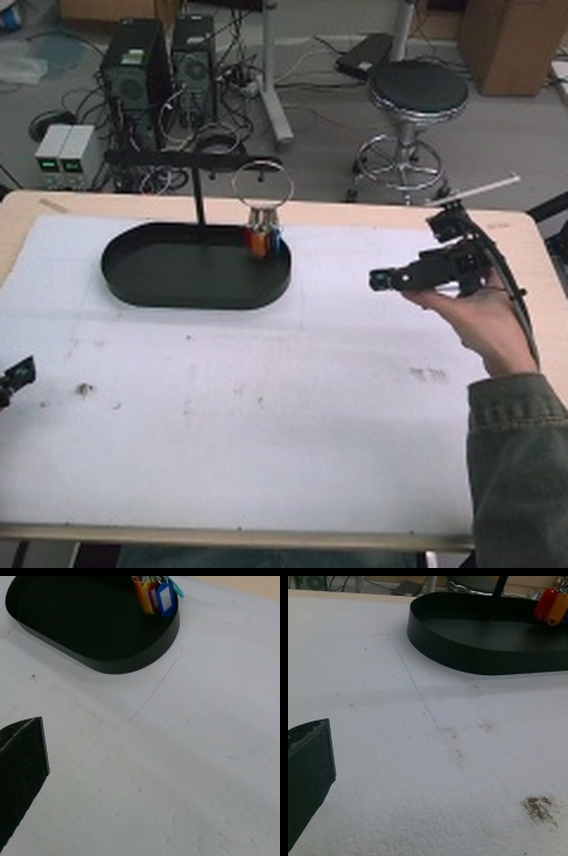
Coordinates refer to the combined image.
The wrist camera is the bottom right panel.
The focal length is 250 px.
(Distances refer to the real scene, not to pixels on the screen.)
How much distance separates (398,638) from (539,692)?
7.05 inches

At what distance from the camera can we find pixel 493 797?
0.169 m

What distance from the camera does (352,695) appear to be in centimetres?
22.0

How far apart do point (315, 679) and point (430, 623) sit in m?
0.192

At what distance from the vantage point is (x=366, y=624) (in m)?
0.328

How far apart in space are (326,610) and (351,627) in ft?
0.187

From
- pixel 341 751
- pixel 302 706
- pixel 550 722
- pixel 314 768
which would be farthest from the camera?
pixel 550 722

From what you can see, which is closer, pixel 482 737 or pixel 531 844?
pixel 531 844

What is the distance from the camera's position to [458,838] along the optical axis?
0.144 m

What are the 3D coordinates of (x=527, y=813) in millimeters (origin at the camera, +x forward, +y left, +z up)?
(164, -65, -64)

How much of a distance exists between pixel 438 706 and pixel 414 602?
177 millimetres

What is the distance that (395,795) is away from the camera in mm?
157

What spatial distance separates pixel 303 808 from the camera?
70 millimetres

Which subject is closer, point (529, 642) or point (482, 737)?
point (482, 737)

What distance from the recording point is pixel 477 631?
0.366m

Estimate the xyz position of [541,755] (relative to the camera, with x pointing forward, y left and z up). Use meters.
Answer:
(0.208, -0.094, -0.032)

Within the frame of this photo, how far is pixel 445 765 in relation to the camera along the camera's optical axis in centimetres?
18.2
